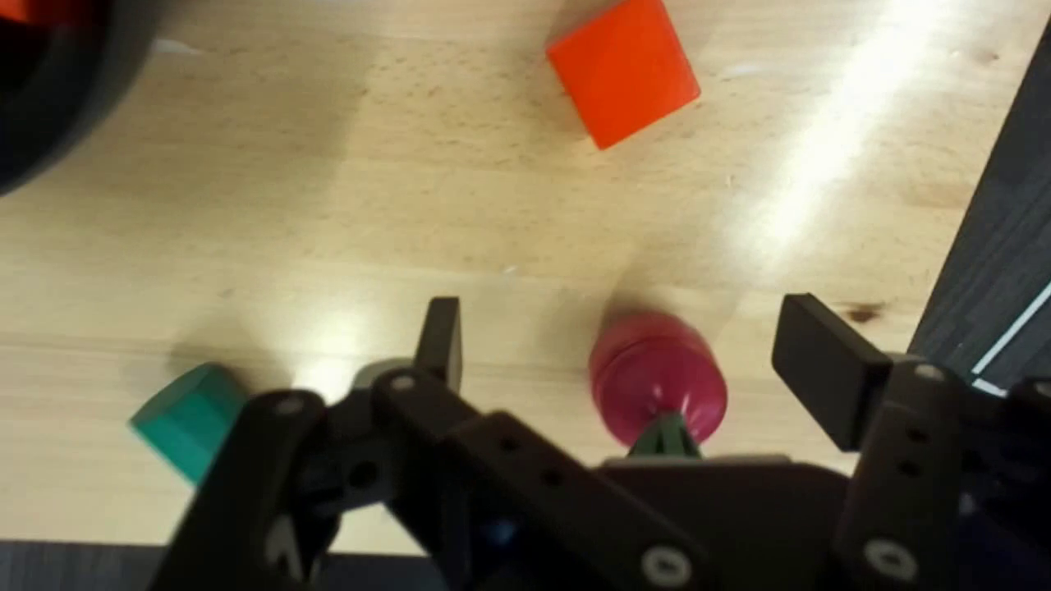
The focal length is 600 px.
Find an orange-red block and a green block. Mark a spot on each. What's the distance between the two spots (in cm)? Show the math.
Orange-red block: pixel (618, 60), depth ≈ 18.8 cm
Green block: pixel (184, 421), depth ≈ 23.5 cm
Gap in the image plane ≈ 20.3 cm
Depth gap = 23.5 - 18.8 = 4.7 cm
Straight-line distance = √(gap in the image plane² + depth gap²) = √(20.3² + 4.7²) = 20.8 cm
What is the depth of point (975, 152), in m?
0.235
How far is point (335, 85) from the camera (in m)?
0.215
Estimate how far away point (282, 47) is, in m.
0.209
